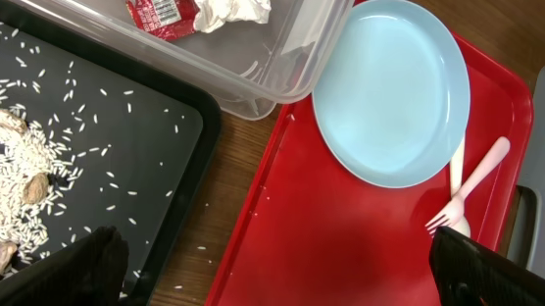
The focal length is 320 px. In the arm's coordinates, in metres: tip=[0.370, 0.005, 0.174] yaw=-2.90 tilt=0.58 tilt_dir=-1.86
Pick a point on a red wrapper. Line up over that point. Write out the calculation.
Red wrapper: at (164, 10)
Going straight down, the gripper lands at: (209, 177)
Offset right in the picture ≈ -0.038 m
Offset up in the picture ≈ 0.131 m
Picture right, in the arm's axes = (cos(yaw), sin(yaw)) = (cos(-2.90), sin(-2.90)) = (-0.971, -0.239)
Picture up, in the arm's axes = (-sin(yaw), cos(yaw)) = (0.239, -0.971)
Move = offset right · picture right + offset up · picture up = -0.038 · (-0.971, -0.239) + 0.131 · (0.239, -0.971) = (0.068, -0.118) m
Goal = tip + move = (0.370, 0.005) + (0.068, -0.118) = (0.438, -0.113) m
Distance to move = √(0.068² + (-0.118)²) = 0.136 m
Lined up to begin with (within 0.02 m)? 0.136 ≥ 0.02, so no
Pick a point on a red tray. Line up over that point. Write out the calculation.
Red tray: at (329, 245)
Going straight down, the gripper lands at: (209, 177)
Offset right in the picture ≈ 0.115 m
Offset up in the picture ≈ -0.068 m
Picture right, in the arm's axes = (cos(yaw), sin(yaw)) = (cos(-2.90), sin(-2.90)) = (-0.971, -0.239)
Picture up, in the arm's axes = (-sin(yaw), cos(yaw)) = (0.239, -0.971)
Move = offset right · picture right + offset up · picture up = 0.115 · (-0.971, -0.239) + (-0.068) · (0.239, -0.971) = (-0.128, 0.039) m
Goal = tip + move = (0.370, 0.005) + (-0.128, 0.039) = (0.242, 0.044) m
Distance to move = √((-0.128)² + 0.039²) = 0.134 m
Lined up to begin with (within 0.02 m)? 0.134 ≥ 0.02, so no
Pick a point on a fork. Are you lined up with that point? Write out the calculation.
Fork: at (449, 216)
Going straight down, the gripper lands at: (209, 177)
Offset right in the picture ≈ 0.243 m
Offset up in the picture ≈ -0.046 m
Picture right, in the arm's axes = (cos(yaw), sin(yaw)) = (cos(-2.90), sin(-2.90)) = (-0.971, -0.239)
Picture up, in the arm's axes = (-sin(yaw), cos(yaw)) = (0.239, -0.971)
Move = offset right · picture right + offset up · picture up = 0.243 · (-0.971, -0.239) + (-0.046) · (0.239, -0.971) = (-0.247, -0.013) m
Goal = tip + move = (0.370, 0.005) + (-0.247, -0.013) = (0.123, -0.008) m
Distance to move = √((-0.247)² + (-0.013)²) = 0.247 m
Lined up (within 0.02 m)? 0.247 ≥ 0.02, so no
